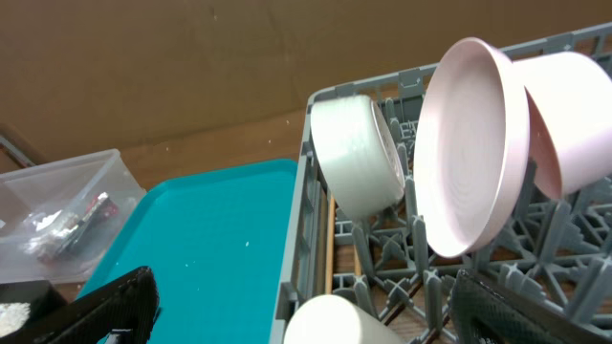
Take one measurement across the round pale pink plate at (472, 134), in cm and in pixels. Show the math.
True size ≈ 15.9 cm
Edges: (460, 253), (483, 41)
Size in pixels = √((483 − 460)² + (253 − 41)²) = 213 px
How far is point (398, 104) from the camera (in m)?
0.471
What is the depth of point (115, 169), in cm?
50.6
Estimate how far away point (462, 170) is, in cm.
28.9
